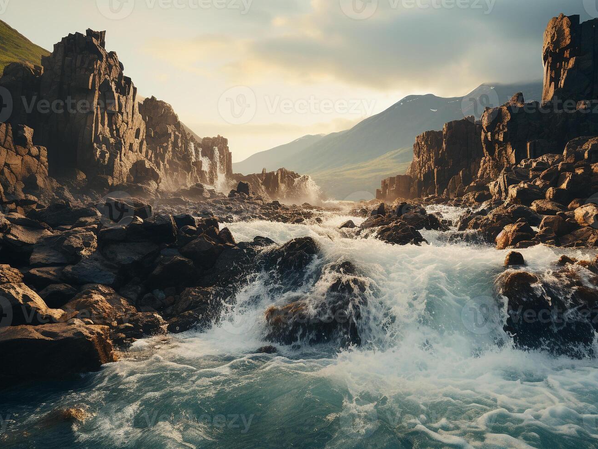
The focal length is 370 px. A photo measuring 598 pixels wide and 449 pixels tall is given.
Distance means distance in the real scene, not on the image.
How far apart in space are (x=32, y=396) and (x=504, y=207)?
36.3 m

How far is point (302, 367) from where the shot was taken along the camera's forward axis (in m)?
15.0

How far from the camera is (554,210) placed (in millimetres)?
30963

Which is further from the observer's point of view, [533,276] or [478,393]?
[533,276]

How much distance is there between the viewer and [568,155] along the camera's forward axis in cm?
4189

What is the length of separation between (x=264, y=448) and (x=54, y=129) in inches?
2497

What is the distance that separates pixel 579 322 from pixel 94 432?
18284 mm

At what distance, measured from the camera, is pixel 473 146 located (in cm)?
7603

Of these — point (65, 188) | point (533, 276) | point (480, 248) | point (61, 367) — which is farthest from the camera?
point (65, 188)

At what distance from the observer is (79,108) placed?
59.2 metres

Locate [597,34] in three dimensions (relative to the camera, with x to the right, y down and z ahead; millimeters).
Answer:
(48249, -30581, 56171)

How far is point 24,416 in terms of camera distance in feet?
39.0

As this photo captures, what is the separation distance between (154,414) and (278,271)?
12041mm

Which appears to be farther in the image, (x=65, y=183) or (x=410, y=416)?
(x=65, y=183)

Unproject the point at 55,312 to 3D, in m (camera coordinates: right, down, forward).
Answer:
(-10.09, 3.68, 16.13)

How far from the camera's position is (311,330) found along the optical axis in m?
17.0

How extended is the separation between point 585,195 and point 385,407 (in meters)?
33.9

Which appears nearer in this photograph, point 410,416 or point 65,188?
point 410,416

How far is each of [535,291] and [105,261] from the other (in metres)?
22.5

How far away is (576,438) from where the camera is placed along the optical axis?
9.99 metres

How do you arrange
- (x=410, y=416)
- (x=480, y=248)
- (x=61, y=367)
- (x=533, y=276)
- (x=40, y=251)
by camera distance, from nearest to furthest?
(x=410, y=416), (x=61, y=367), (x=533, y=276), (x=40, y=251), (x=480, y=248)

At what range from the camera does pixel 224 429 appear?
11.3 metres

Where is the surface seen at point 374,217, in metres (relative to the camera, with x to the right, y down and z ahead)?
(8.57, -0.77, 40.96)
